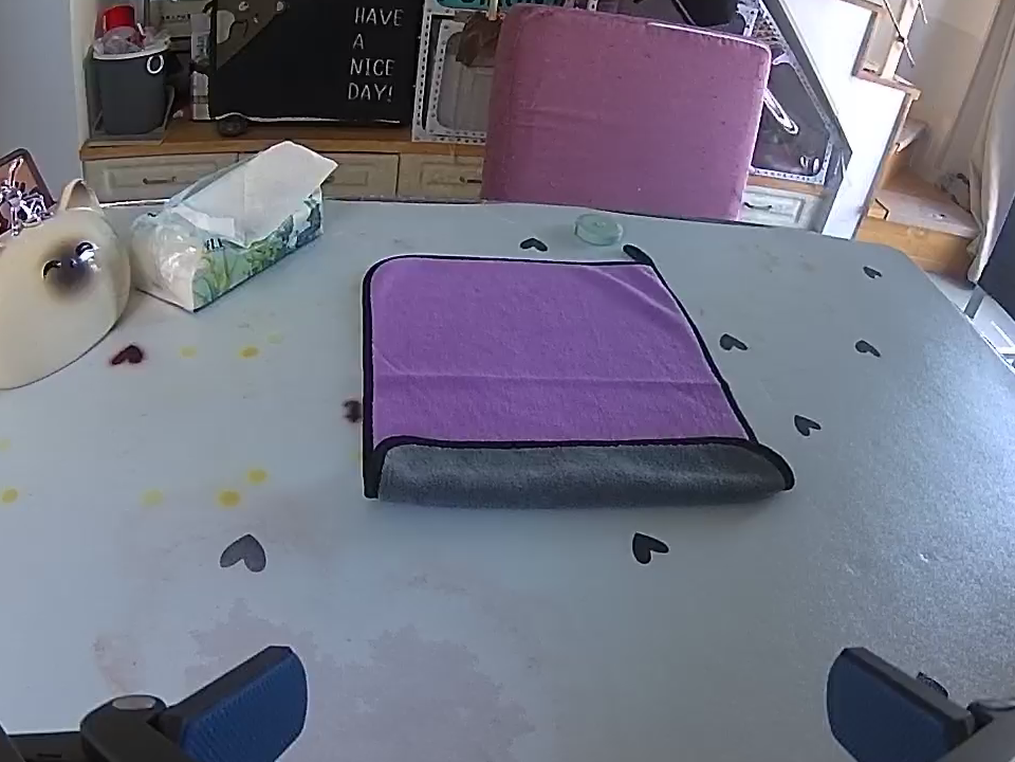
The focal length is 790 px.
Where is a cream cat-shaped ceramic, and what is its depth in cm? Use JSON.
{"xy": [25, 303], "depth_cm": 47.3}
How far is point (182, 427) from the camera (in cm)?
51.2
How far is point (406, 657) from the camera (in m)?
0.420
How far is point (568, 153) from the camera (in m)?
1.988
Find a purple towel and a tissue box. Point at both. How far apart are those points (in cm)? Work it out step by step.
Purple towel: pixel (513, 383), depth ≈ 60.2 cm
Tissue box: pixel (178, 259), depth ≈ 57.5 cm
Difference in the image plane ≈ 29.6 cm
Depth difference = 60.2 − 57.5 = 2.7 cm
Distance = √(difference in the image plane² + depth difference²) = √(29.6² + 2.7²) = 29.7 cm
